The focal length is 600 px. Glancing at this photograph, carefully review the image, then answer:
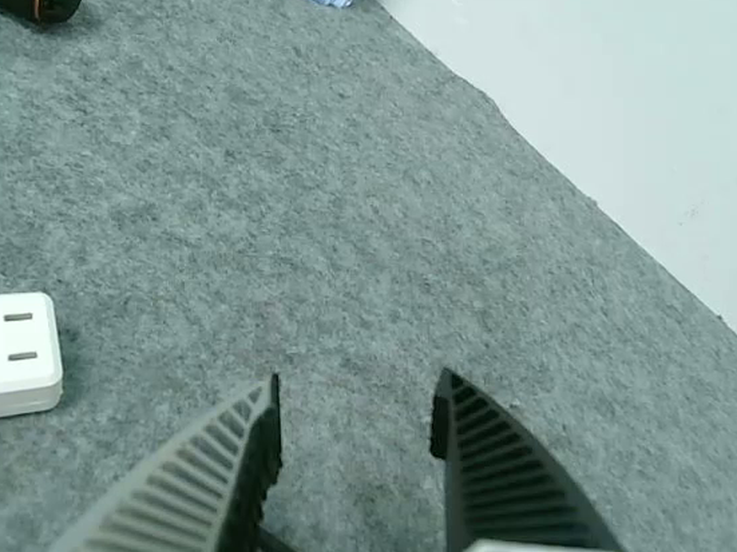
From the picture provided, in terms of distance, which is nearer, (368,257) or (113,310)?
(113,310)

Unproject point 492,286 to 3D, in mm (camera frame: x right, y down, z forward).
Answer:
(67, 6, 327)

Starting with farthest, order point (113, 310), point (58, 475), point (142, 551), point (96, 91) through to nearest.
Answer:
1. point (96, 91)
2. point (113, 310)
3. point (58, 475)
4. point (142, 551)

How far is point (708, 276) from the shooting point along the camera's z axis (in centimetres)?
44.7

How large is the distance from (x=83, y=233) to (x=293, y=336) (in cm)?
8.6

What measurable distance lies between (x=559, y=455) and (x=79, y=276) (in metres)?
0.219

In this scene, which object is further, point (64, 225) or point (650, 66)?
point (650, 66)

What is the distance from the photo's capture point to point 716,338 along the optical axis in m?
0.433

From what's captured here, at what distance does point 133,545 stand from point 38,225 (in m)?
0.162

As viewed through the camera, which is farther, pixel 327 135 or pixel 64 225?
pixel 327 135

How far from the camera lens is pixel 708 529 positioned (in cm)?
30.8

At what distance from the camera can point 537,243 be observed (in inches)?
14.78

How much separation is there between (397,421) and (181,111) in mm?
169

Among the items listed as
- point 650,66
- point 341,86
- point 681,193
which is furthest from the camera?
point 681,193

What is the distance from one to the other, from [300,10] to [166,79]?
0.137 m

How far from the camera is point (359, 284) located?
0.894 ft

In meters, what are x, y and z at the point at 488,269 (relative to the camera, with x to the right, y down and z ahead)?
(0.066, -0.004, 0.334)

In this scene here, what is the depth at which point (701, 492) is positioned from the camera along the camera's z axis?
322 millimetres

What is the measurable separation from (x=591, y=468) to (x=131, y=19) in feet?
1.012

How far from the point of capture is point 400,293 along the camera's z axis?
0.932 feet

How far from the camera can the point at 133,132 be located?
25.2cm

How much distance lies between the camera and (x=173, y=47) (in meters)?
0.298

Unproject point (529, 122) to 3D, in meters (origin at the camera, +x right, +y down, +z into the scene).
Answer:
(0.116, -0.111, 0.446)
